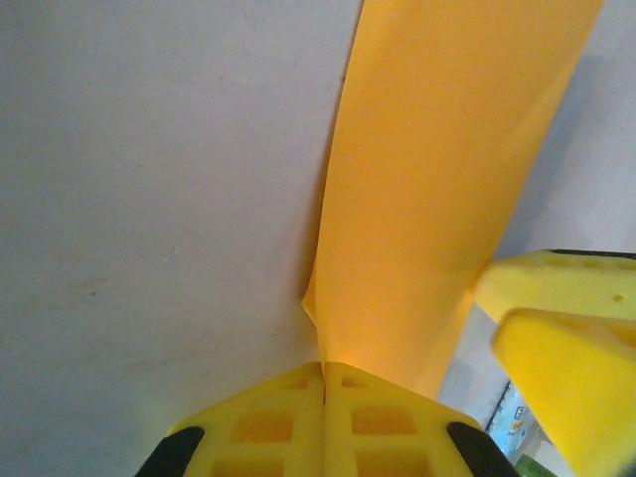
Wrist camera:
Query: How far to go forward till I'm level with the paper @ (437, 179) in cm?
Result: 3 centimeters.
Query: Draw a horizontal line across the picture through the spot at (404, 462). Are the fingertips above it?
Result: Yes.
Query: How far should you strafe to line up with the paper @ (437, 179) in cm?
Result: 3 centimeters right.
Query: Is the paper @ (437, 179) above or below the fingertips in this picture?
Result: Above.
